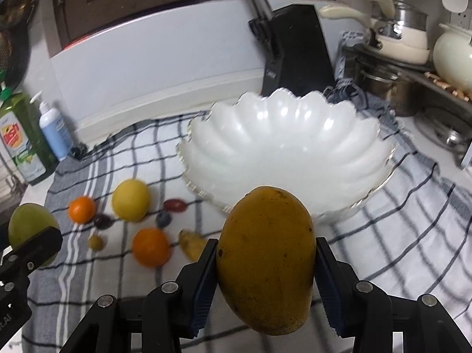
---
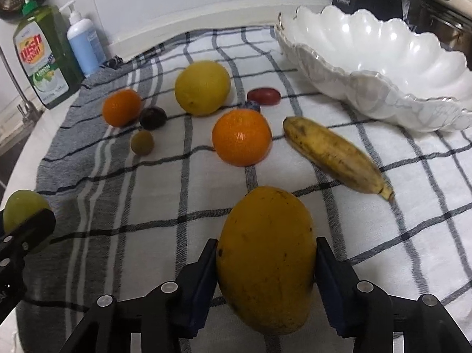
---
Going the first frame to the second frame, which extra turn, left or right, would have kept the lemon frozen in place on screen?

right

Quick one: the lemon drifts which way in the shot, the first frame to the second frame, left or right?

right

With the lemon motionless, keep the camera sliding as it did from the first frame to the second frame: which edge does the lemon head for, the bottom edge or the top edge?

the top edge

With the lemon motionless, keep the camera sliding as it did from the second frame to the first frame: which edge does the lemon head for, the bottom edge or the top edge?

the bottom edge

